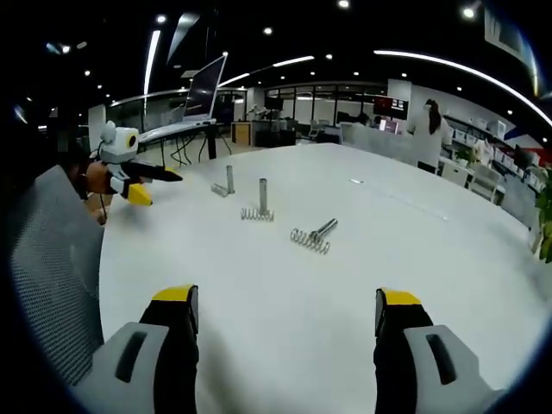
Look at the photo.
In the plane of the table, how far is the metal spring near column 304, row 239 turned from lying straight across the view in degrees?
39 deg
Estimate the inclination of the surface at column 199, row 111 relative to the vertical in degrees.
12 deg
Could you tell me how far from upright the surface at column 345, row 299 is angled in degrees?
90 deg
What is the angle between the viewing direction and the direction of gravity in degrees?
62 deg
